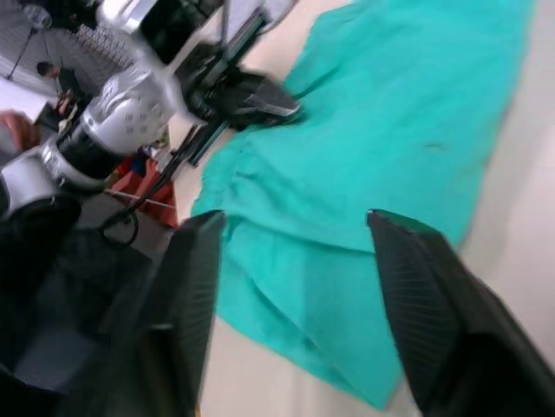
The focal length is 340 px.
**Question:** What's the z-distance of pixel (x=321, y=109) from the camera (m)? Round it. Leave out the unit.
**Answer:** 0.24

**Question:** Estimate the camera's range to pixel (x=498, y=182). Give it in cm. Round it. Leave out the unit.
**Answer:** 15

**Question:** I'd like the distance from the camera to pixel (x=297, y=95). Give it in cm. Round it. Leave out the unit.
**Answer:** 27

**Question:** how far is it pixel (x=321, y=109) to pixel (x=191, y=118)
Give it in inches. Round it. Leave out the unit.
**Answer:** 4

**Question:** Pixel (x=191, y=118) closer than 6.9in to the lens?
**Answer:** no

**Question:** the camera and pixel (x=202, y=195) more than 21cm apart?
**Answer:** yes

